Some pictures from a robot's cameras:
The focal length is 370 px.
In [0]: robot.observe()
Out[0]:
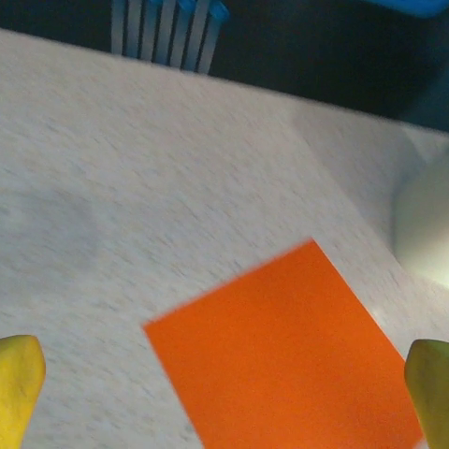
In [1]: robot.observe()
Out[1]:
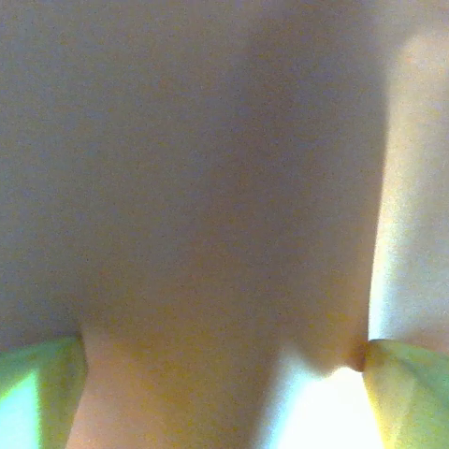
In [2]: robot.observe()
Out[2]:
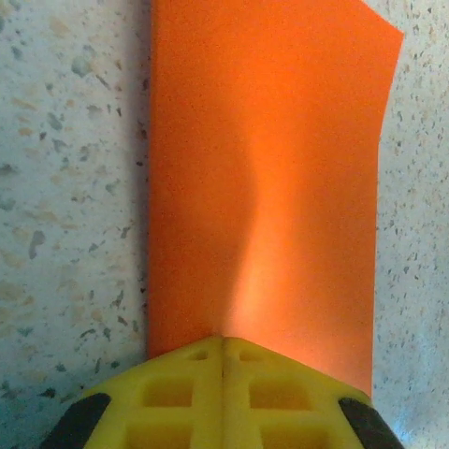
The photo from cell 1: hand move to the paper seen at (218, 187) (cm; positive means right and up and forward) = (-0.1, +4.3, +0.9)
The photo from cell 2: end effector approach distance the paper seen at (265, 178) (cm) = 2.8
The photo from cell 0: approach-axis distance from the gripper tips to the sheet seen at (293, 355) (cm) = 15.9
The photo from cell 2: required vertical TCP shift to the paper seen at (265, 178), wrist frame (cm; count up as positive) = +3.8
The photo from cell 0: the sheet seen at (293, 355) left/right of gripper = right
